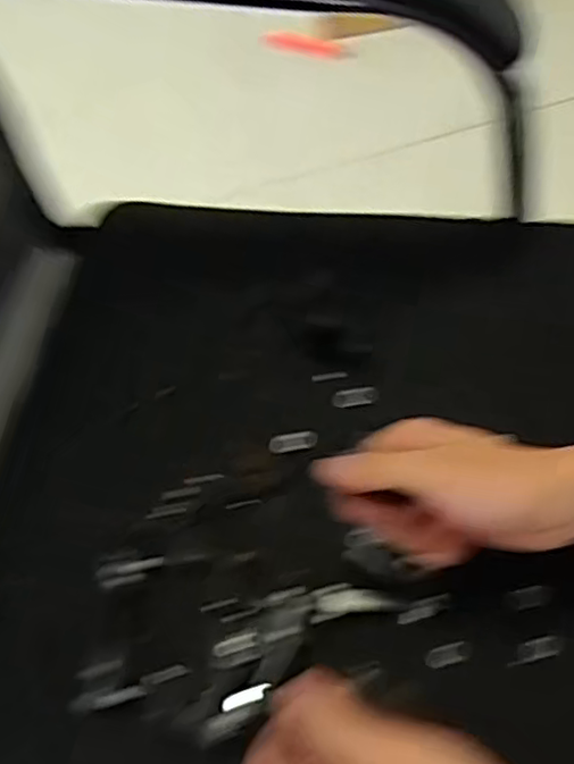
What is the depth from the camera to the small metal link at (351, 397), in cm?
48.2
